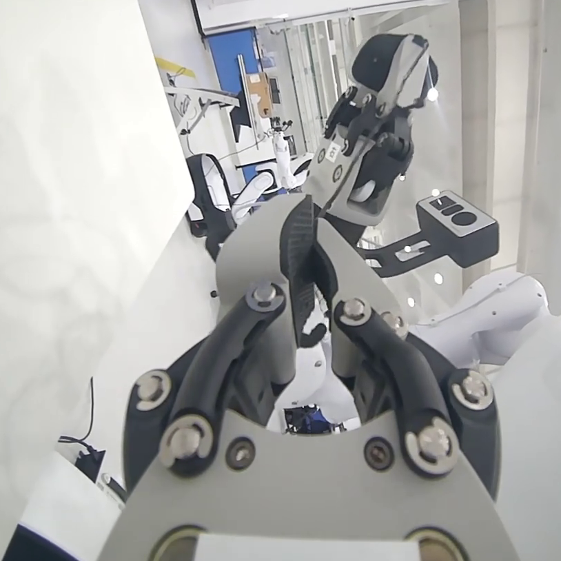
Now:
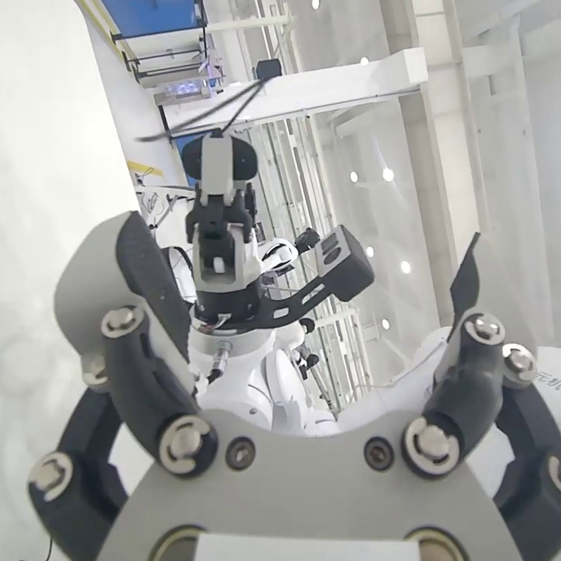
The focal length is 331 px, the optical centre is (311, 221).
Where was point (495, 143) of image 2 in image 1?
out of view
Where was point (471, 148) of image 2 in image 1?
[534, 70]
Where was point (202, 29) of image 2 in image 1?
out of view
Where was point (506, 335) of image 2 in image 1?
moved
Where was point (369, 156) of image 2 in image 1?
hidden
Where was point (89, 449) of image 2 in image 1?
on the gripper
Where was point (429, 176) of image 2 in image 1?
[480, 99]
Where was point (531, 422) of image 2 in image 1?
on the gripper
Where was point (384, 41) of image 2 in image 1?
out of view
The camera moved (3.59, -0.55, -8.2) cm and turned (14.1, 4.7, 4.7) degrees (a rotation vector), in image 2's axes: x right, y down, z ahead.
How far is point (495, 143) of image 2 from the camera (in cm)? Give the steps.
Match in image 1: out of view, so can't triangulate
Depth by eye ~ 417.5 cm
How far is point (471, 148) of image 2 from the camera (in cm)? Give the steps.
Match in image 1: (534, 70)
Lens distortion: too large to triangulate
Depth by eye ~ 442.9 cm
